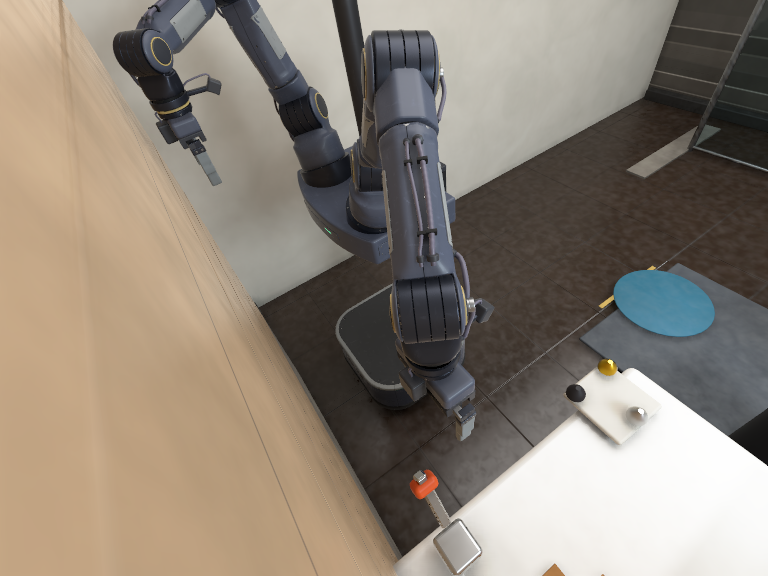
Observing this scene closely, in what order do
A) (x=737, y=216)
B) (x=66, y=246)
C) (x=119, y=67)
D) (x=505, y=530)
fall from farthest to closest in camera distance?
(x=737, y=216), (x=119, y=67), (x=505, y=530), (x=66, y=246)

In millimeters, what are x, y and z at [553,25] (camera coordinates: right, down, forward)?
(975, -1510, 2165)

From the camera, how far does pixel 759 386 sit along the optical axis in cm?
146.9

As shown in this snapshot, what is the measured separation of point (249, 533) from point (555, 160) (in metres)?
3.052

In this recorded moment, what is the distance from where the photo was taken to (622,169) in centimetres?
253.0

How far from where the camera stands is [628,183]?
2.425 meters

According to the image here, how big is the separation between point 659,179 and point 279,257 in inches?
95.20

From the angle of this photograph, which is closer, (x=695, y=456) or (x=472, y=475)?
(x=695, y=456)

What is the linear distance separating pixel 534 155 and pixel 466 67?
104.0cm

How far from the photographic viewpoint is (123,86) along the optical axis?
1288 mm

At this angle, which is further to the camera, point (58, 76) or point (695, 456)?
point (695, 456)

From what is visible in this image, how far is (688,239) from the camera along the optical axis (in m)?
2.043

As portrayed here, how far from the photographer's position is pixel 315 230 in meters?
2.081

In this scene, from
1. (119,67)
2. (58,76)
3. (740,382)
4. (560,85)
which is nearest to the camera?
(58,76)

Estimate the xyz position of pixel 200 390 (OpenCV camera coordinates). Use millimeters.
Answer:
(-83, 46, 171)

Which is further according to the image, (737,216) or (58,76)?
(737,216)

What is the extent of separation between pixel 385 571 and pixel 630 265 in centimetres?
203.6

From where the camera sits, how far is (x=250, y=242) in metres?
1.903

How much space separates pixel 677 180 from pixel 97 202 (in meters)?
3.030

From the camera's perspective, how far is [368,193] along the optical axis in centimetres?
85.2

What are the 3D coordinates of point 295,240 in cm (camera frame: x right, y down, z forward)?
(-48.1, -25.8, 204.6)

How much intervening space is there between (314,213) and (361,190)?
0.946 ft

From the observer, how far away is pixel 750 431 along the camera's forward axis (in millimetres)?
1205
